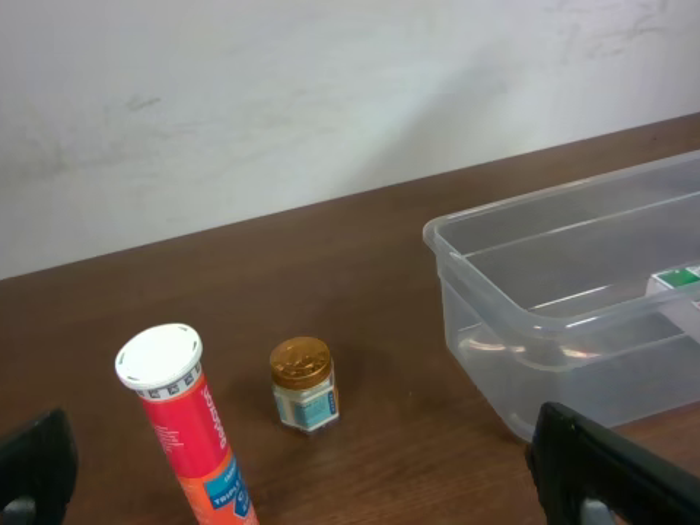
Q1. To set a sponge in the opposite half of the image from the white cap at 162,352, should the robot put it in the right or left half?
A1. right

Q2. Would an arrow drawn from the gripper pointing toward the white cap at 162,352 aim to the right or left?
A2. left

